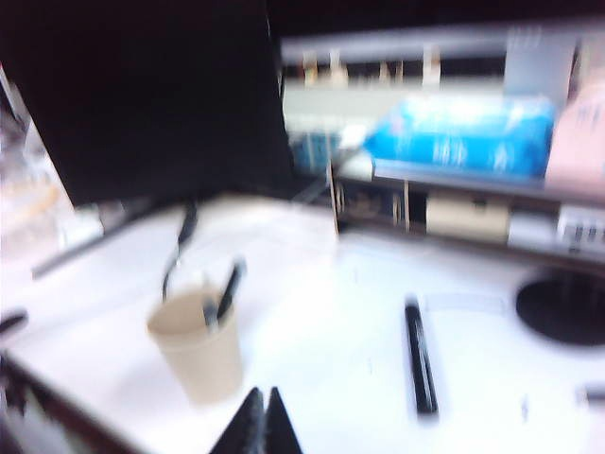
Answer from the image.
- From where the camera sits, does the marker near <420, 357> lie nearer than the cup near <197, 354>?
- Nope.
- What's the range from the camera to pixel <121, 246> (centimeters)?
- 68.0 centimeters.
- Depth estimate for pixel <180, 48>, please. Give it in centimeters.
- 58.7 centimeters.
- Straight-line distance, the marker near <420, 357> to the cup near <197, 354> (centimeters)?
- 19.3 centimeters.
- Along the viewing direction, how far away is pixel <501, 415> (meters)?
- 0.343 meters.
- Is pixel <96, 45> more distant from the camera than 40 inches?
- Nope.
